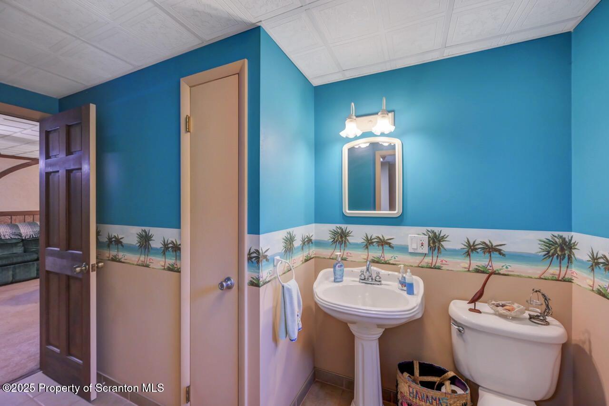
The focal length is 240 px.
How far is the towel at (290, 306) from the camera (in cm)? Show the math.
Opposite edges: (294, 278), (290, 340)
Real size ≈ 35.0 cm
Size in pixels = √((294 − 290)² + (340 − 278)²) = 62 px
Depth = focal length × real size ÷ size in pixels = 240 × 35.0 ÷ 62 = 135.5 cm
